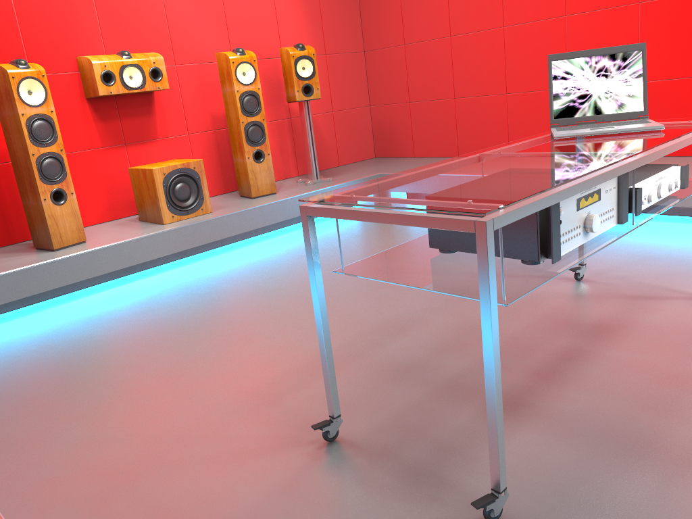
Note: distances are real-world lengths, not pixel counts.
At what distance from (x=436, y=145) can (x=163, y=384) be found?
3824 mm

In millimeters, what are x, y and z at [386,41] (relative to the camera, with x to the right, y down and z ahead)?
(372, -1981, 5448)

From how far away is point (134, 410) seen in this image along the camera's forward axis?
78.8 inches

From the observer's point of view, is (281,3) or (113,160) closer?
(113,160)

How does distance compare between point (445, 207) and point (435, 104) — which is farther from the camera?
point (435, 104)

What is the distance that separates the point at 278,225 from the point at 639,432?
10.6 ft

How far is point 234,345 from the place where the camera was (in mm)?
2430

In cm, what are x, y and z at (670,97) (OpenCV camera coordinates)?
(212, -106, 392)

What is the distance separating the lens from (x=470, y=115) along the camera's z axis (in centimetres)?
503

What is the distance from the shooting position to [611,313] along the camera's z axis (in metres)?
2.30

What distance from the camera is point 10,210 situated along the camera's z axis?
12.2ft

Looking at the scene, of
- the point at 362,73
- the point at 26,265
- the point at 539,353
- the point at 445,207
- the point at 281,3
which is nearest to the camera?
the point at 445,207

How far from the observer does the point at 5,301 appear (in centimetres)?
306

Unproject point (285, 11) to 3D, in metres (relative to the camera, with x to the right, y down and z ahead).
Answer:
(-0.50, -2.06, 4.99)

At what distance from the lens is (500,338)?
2197 millimetres

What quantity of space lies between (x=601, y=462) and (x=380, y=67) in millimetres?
4722

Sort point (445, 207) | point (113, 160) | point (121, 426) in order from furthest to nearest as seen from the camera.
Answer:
1. point (113, 160)
2. point (121, 426)
3. point (445, 207)

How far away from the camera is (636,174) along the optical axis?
1.91m

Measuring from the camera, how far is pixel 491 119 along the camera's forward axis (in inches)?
193

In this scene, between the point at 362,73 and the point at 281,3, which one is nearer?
the point at 281,3

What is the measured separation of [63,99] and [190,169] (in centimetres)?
93

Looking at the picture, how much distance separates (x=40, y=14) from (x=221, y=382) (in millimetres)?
2917

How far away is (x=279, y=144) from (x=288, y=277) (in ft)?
7.10
